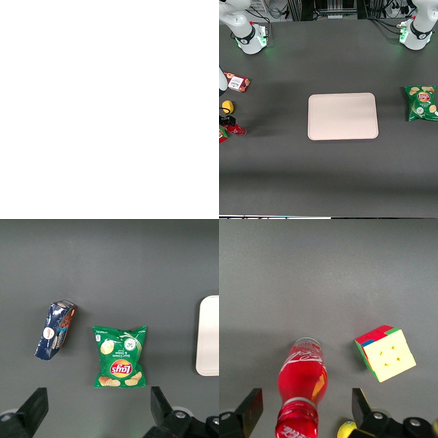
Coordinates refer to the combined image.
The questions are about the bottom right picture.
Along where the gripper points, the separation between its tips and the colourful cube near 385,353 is 8.9 centimetres.
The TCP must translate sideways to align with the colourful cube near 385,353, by 10.2 centimetres to the right.
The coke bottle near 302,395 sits 1.4 centimetres from the gripper's fingertips.
